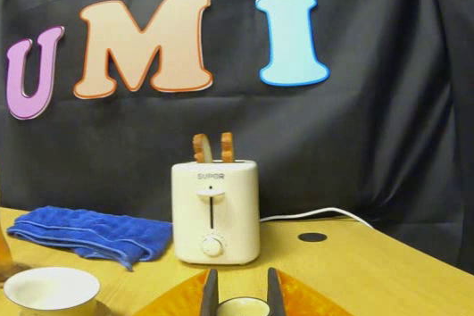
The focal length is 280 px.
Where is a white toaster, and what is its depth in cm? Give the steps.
Location: (212, 187)
Edges: (173, 214), (258, 211)
Span in pixels = sqrt((258 - 173)^2 + (214 - 211)^2) = 85 px
Actual span ≈ 12.7 cm
Depth = focal length * actual span / span in pixels = 280 * 12.7 / 85 = 41.8 cm
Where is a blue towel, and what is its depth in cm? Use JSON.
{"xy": [101, 236], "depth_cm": 43.4}
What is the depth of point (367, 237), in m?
0.502
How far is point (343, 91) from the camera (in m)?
0.656
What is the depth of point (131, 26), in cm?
67.2
